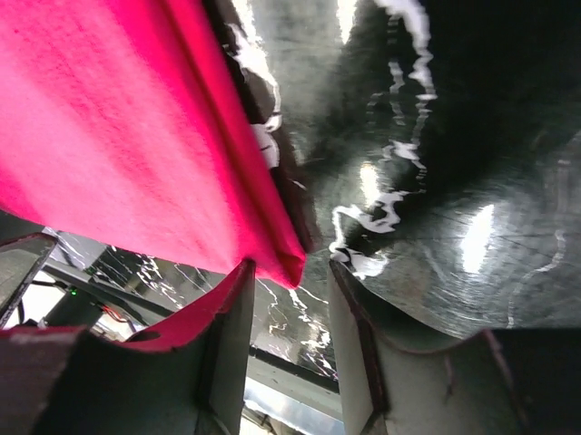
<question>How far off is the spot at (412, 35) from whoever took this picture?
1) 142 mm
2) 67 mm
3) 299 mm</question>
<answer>2</answer>
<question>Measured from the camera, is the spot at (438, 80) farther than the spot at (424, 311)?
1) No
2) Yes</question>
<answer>1</answer>
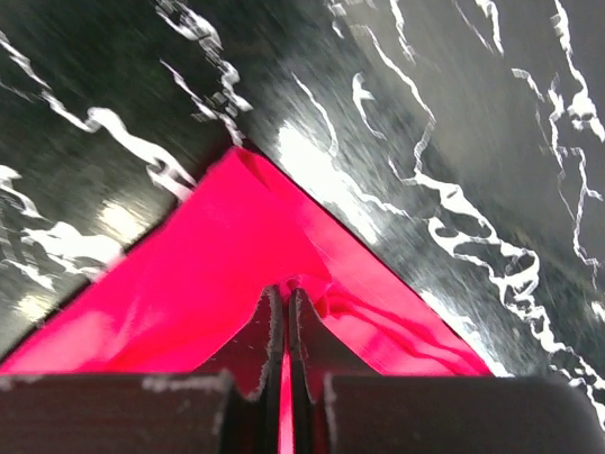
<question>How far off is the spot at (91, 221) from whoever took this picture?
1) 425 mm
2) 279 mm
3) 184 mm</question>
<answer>3</answer>
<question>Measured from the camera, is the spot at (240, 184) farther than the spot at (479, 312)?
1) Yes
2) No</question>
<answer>2</answer>
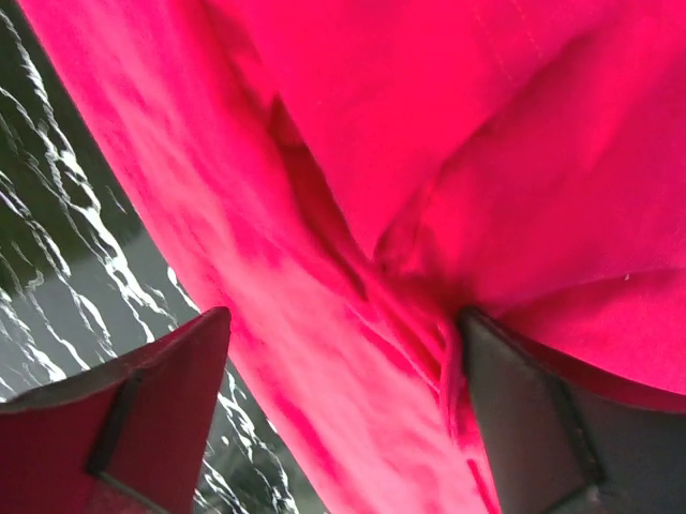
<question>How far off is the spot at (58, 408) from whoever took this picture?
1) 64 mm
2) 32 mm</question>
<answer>1</answer>
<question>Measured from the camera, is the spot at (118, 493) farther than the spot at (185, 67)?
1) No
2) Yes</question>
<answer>1</answer>
